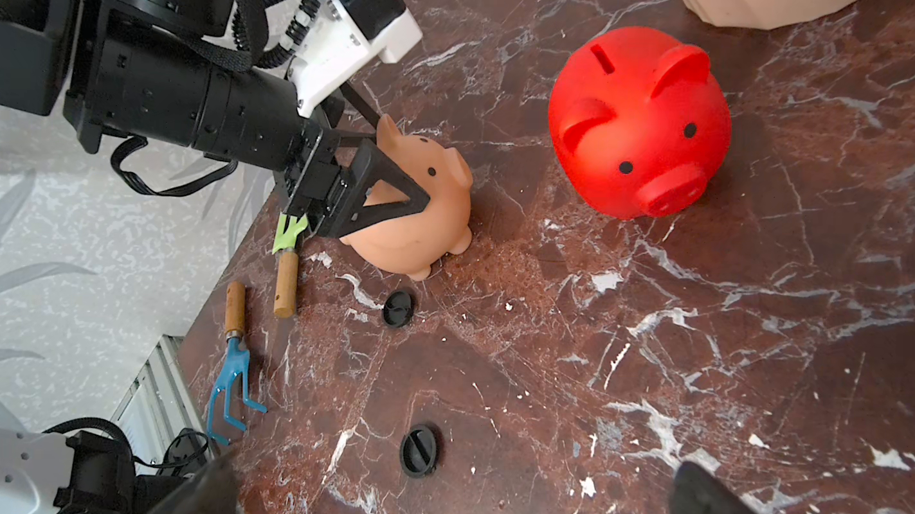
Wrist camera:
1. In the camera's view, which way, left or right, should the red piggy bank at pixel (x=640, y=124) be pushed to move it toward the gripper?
left
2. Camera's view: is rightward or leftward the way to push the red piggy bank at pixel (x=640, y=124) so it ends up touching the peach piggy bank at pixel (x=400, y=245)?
leftward
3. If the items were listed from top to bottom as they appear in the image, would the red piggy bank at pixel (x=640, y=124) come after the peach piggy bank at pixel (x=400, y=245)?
no
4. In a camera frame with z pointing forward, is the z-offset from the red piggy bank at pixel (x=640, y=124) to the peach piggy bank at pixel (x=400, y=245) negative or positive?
positive
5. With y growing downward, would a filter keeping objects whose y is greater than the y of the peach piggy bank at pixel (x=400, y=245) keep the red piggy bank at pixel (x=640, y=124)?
no
